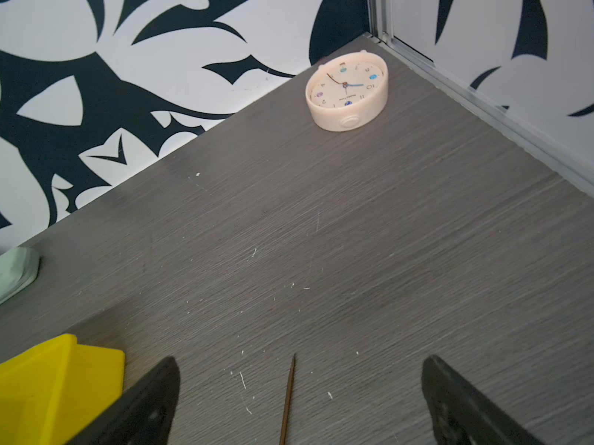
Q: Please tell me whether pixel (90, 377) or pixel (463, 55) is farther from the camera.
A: Pixel (463, 55).
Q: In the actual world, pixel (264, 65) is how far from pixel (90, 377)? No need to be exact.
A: 52 centimetres.
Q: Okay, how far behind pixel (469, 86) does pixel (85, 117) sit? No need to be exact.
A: 10 centimetres.
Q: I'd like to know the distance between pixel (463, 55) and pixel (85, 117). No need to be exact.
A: 66 centimetres.
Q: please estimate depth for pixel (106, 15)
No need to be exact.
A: 40 centimetres.
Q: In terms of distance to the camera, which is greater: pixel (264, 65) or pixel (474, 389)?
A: Pixel (264, 65).
